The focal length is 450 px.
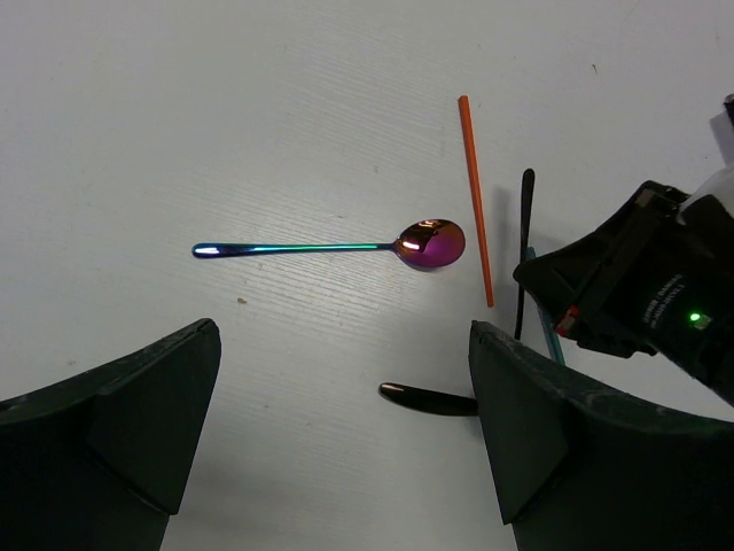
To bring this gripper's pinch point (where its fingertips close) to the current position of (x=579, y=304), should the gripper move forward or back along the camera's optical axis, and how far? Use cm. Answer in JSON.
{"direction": "forward", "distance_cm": 11.0}

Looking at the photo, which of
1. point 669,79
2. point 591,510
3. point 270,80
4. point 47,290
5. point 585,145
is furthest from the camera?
point 669,79

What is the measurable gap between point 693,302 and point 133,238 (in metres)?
0.346

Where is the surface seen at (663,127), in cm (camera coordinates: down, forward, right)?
(-15.5, 45.5, 31.2)

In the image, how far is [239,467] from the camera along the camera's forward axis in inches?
12.57

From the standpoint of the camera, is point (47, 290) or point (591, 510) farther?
point (47, 290)

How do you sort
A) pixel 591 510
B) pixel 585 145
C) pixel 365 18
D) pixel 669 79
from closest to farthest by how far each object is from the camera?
pixel 591 510
pixel 365 18
pixel 585 145
pixel 669 79

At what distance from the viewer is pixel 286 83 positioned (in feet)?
1.214

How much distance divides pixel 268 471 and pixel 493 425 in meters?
0.247

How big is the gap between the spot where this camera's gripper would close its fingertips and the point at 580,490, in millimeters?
89

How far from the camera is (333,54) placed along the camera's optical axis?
0.384 m

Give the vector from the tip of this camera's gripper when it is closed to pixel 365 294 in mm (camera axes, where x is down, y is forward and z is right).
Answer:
(-5, 209, 11)

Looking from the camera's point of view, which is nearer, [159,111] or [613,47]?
[159,111]

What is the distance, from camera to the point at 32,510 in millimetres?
67

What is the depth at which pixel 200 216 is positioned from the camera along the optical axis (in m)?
0.339

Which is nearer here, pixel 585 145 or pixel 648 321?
pixel 648 321

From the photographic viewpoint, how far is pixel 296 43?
377 millimetres

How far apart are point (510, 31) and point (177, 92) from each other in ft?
1.028

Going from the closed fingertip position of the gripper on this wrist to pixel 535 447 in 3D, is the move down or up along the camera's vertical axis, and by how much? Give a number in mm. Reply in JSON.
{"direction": "down", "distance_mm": 18}

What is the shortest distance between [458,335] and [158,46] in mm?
332

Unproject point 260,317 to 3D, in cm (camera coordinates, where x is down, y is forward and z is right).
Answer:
(2.8, 33.8, -7.3)

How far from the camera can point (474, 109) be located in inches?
16.01

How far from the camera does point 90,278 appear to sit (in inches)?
12.43

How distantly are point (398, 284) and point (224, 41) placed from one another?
24.3 centimetres

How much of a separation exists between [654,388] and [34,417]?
18.56 inches

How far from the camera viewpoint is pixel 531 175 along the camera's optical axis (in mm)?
407

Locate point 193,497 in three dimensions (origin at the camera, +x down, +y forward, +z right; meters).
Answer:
(0.151, 0.310, -0.115)
